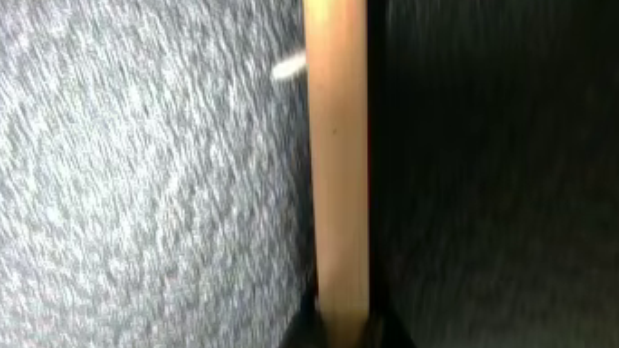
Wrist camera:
If I'm looking through this camera, how far away is the point at (355, 263)? No need to be exact.
Answer:
The point at (355, 263) sits about 3 inches away.
If I'm looking through this camera, how far away is the point at (238, 345)? No need to be exact.
Answer:
The point at (238, 345) sits about 4 inches away.
If I'm looking through this camera, how far away is the point at (464, 115)? No need to be exact.
Answer:
The point at (464, 115) sits about 3 inches away.
If I'm looking through this camera, how far away is the point at (241, 312)? No need to be exact.
Answer:
The point at (241, 312) sits about 4 inches away.
If I'm looking through this camera, how far away is the point at (505, 290)? No need to be exact.
Answer:
The point at (505, 290) sits about 4 inches away.
If I'm looking through this camera, how far away is the point at (169, 289)? No need to be exact.
Answer:
The point at (169, 289) sits about 4 inches away.
Estimate the camera's range to the point at (44, 298). No need to be exact.
Answer:
That's 4 inches.
